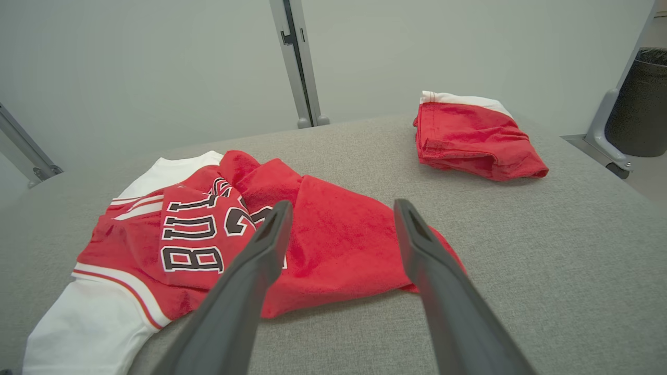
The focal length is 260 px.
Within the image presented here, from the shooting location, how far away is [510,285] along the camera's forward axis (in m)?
0.23

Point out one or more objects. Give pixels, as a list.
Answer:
- dark bin [638,104]

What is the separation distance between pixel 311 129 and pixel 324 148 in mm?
107

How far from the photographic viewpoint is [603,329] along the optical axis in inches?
7.66

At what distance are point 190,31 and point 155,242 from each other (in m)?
0.70

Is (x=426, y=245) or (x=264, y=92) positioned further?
(x=264, y=92)

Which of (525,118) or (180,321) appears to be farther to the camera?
(525,118)

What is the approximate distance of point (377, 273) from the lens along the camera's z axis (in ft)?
0.73

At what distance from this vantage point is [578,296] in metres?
0.21

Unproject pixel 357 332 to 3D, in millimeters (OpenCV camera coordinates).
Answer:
(21, 124, 218)

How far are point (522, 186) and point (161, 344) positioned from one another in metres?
0.42

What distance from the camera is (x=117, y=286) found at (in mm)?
263

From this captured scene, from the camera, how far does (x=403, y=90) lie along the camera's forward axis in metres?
0.83

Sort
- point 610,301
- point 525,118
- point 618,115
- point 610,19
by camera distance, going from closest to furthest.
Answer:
1. point 610,301
2. point 525,118
3. point 610,19
4. point 618,115

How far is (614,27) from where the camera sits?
683 mm

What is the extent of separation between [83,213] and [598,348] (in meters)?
0.64

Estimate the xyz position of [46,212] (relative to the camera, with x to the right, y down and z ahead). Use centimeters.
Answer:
(-48.5, 4.4, 41.2)

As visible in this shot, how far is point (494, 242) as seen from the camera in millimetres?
258
